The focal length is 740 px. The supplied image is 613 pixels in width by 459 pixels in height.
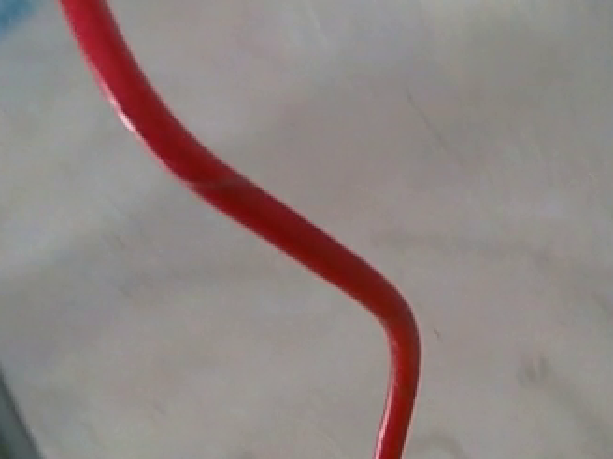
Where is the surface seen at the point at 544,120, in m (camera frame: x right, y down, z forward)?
(0.101, -0.046, 0.309)

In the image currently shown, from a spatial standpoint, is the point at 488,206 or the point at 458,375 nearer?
the point at 458,375

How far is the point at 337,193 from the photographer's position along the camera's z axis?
0.336 metres

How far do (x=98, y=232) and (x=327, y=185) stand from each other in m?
0.133

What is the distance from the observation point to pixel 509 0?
14.33 inches

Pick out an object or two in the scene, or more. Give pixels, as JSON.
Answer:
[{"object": "red cable", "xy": [219, 187]}]

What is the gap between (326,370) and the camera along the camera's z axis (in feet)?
0.924

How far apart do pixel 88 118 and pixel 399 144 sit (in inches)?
8.69

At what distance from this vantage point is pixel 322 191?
341mm

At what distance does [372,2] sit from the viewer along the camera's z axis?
411 mm

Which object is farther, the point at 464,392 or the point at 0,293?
the point at 0,293

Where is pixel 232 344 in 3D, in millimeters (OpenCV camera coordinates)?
(-31, 49, 309)

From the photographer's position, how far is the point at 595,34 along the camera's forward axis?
0.326 m

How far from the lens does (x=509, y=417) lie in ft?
0.783

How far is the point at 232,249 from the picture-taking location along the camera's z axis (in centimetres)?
34.4

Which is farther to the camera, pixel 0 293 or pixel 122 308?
pixel 0 293

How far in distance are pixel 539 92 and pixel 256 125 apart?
0.478 feet

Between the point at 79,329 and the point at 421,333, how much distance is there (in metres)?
0.174
